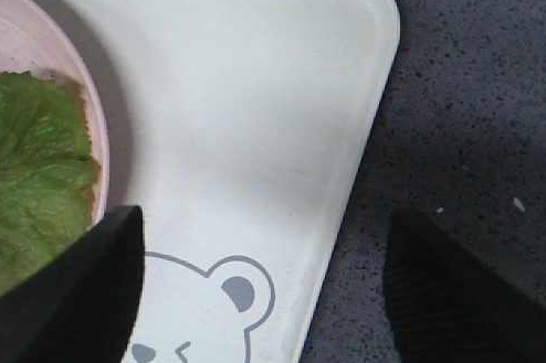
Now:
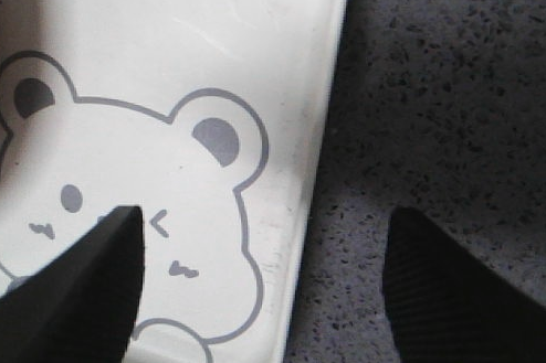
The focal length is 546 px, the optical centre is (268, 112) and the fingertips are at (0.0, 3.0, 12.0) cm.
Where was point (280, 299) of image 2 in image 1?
out of view
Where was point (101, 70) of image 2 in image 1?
[164, 234]
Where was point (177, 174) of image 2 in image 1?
[204, 315]
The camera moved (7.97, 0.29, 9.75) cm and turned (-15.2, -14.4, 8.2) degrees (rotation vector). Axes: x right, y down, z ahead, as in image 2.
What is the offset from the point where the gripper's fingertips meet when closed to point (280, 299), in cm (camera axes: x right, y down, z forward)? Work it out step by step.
Same point in image 1: out of view, so can't triangulate
Estimated depth ≈ 18.0 cm
Right of the camera = (x − centre x) × depth ÷ focal length = (280 − 268) × 18.0 ÷ 546 = 0.4 cm
Down from the camera = (y − centre y) × depth ÷ focal length = (299 − 112) × 18.0 ÷ 546 = 6.2 cm
Offset = (right, down, depth) − fingertips = (0.4, 6.2, 18.0) − (0.0, 3.0, 12.0) = (0.4, 3.2, 6.0) cm
Would the fingertips close on that exact spot? no
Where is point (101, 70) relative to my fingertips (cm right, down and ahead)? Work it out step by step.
Same point in image 1: (164, 234)
Lens distortion: small
With the camera's turn undone = (164, 234) rotated by (15.2, 14.4, -8.2) degrees = (311, 90)
Shift in x = 311 − 101 = 210 px
Pixels from centre = 311 − 268 = 43 px
Depth = (focal length × move right − pixels from centre × move ahead) ÷ shift = (546 × 7.97 − 43 × 9.75) ÷ 210 = (4351.62 − 419.25) ÷ 210 = 3932.37 ÷ 210 = 18.7 cm
Right of the camera = (x − centre x) × depth ÷ focal length = (101 − 268) × 18.7 ÷ 546 = -5.7 cm
Down from the camera = (y − centre y) × depth ÷ focal length = (70 − 112) × 18.7 ÷ 546 = -1.4 cm
Offset = (right, down, depth) − fingertips = (-5.7, -1.4, 18.7) − (0.0, 3.0, 12.0) = (-5.7, -4.4, 6.7) cm
Would the fingertips close on that exact spot? no
